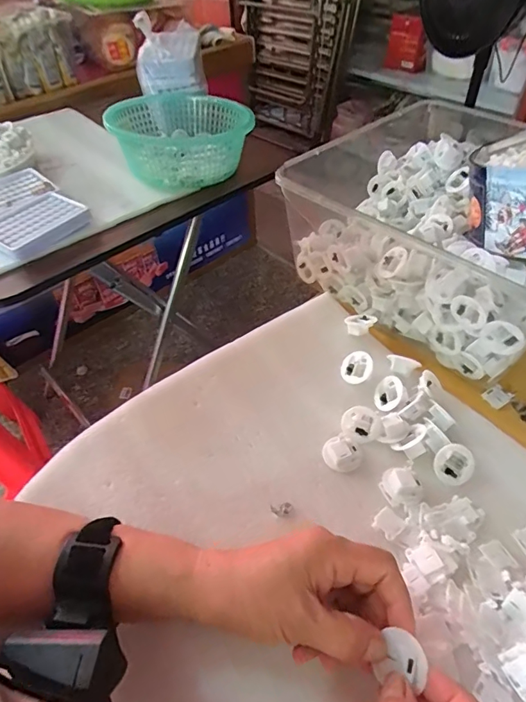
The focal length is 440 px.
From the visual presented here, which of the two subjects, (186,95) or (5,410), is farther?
(5,410)

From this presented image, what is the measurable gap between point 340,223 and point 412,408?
268 mm

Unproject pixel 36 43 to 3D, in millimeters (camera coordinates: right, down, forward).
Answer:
(-539, -729, 1052)

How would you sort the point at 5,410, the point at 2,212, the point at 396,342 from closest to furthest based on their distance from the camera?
the point at 396,342 → the point at 2,212 → the point at 5,410

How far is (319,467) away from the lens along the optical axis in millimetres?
375

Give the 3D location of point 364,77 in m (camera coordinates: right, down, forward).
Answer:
(0.438, -1.178, 1.905)

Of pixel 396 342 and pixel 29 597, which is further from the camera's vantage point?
pixel 396 342

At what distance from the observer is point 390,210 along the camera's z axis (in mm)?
538

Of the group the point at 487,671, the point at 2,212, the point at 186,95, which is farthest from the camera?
the point at 186,95

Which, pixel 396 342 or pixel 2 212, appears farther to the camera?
pixel 2 212

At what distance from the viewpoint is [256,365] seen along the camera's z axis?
0.44 meters

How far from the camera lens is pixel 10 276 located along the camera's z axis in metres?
0.61

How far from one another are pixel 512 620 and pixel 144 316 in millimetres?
1403

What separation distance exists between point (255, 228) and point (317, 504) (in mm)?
1687

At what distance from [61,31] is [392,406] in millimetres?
1224

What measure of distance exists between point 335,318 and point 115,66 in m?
1.10

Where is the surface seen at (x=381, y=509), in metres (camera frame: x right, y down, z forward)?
(0.092, 0.124, 0.346)

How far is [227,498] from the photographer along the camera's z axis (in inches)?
14.02

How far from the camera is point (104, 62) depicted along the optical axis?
1.17 metres

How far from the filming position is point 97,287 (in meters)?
1.43

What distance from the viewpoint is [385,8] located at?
80.64 inches

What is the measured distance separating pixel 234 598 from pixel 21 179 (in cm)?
73.6

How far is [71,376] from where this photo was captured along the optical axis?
55.43 inches
